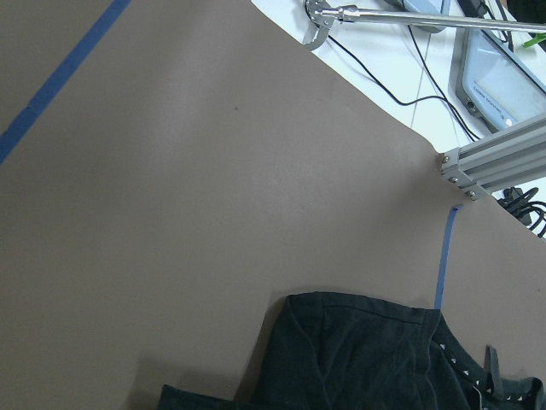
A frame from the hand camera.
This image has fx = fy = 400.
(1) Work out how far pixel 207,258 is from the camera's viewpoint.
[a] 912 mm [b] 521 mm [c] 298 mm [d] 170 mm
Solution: c
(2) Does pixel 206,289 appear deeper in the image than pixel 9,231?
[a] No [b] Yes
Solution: b
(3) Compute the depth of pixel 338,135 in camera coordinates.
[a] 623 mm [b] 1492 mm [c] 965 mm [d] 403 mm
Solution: d
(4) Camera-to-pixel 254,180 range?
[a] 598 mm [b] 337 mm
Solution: b
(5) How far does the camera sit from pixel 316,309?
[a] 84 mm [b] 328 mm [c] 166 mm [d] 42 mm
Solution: b
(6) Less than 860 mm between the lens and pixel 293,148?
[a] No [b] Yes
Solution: b
